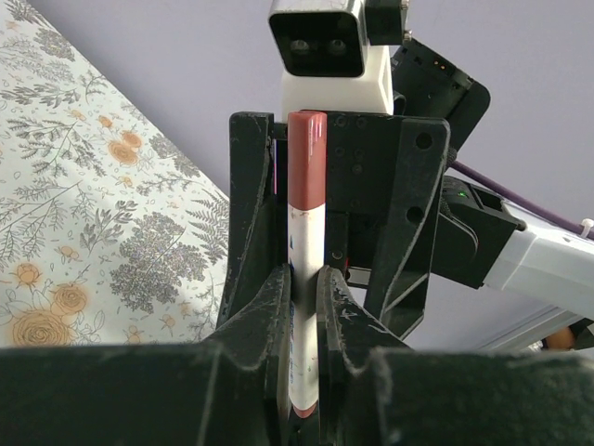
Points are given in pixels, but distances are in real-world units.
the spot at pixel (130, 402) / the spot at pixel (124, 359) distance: 0.4 centimetres.
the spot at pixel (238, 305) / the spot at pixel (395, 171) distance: 9.1 centimetres.
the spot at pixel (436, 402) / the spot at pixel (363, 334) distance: 5.3 centimetres.
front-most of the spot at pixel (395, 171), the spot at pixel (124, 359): The spot at pixel (124, 359).
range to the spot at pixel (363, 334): 8.3 centimetres.
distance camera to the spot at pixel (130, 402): 3.1 centimetres.
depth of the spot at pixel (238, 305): 17.3 centimetres.
